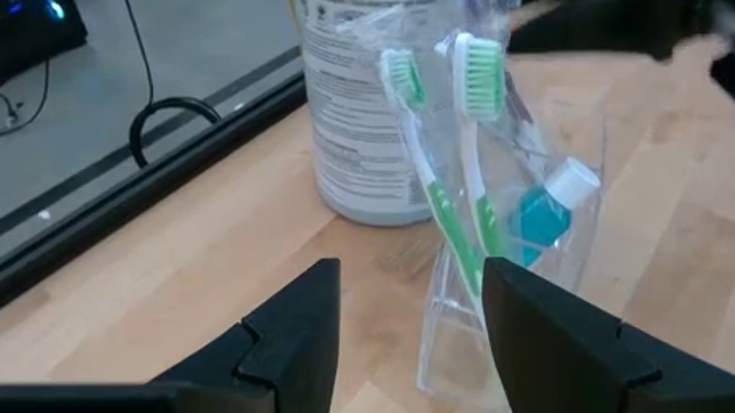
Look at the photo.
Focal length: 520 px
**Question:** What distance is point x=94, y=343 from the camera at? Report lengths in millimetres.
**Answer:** I'd estimate 307 mm.

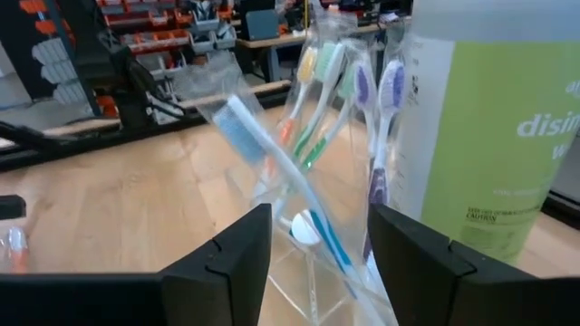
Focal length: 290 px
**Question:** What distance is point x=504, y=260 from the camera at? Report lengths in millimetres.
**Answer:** I'd estimate 212 mm.

